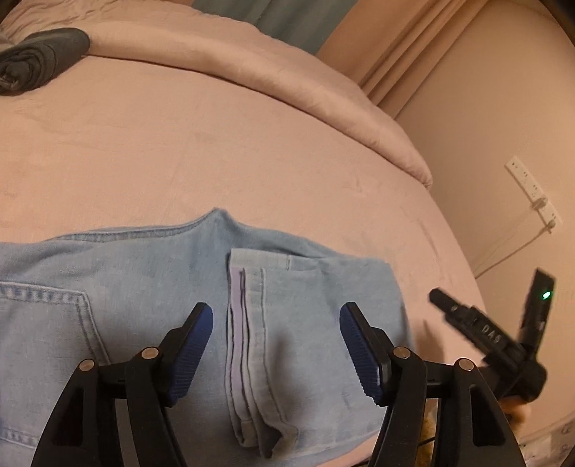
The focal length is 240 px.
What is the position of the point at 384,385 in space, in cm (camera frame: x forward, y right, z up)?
(6.3, 3.3, -5.0)

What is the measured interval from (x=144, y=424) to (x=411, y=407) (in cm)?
7.4

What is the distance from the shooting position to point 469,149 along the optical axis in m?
1.011

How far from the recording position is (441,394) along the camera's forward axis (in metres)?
0.059

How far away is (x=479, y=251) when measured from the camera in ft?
3.122

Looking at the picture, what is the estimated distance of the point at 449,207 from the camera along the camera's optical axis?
112.7cm

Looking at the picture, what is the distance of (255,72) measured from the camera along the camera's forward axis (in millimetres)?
501

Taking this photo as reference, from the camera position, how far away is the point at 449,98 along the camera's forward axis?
1091 millimetres

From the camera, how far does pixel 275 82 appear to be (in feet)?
1.748

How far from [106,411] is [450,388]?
0.118m

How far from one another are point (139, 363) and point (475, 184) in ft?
4.790

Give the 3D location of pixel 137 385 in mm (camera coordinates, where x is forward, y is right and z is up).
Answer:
(52, -47, -47)

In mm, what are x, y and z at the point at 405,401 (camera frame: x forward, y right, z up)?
(50, 35, -48)

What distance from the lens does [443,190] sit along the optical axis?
3.819ft

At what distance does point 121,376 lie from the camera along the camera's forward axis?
5.7cm
